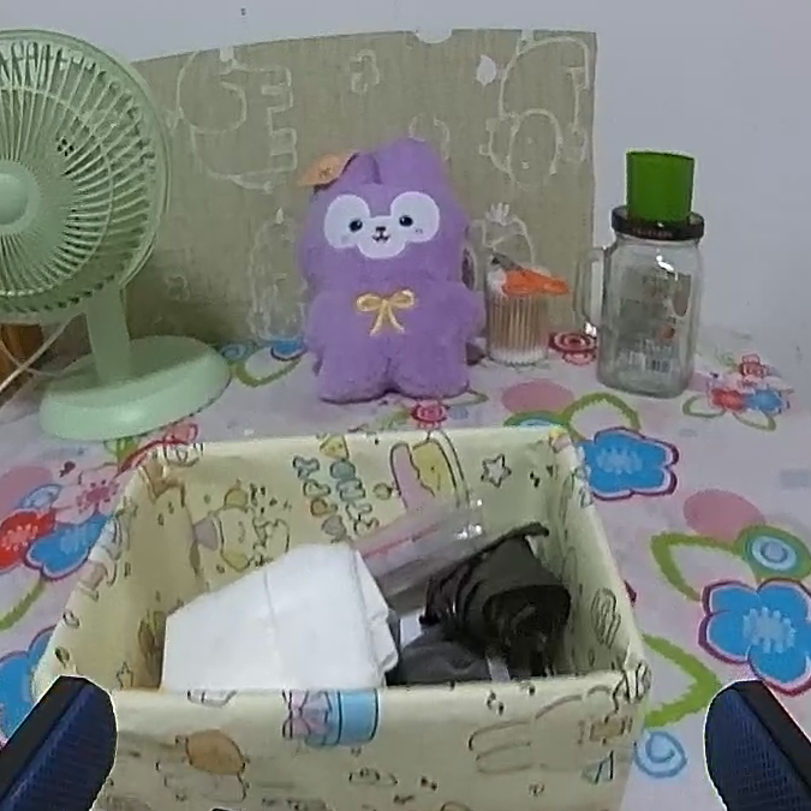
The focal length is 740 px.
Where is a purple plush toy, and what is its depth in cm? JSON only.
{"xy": [385, 238], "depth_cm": 54.7}
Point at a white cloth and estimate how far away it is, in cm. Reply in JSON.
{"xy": [304, 622], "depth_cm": 25.3}
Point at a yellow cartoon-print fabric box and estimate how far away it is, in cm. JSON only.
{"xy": [391, 769], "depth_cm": 21.7}
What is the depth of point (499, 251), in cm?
64.8
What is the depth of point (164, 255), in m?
0.66
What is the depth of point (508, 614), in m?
0.25
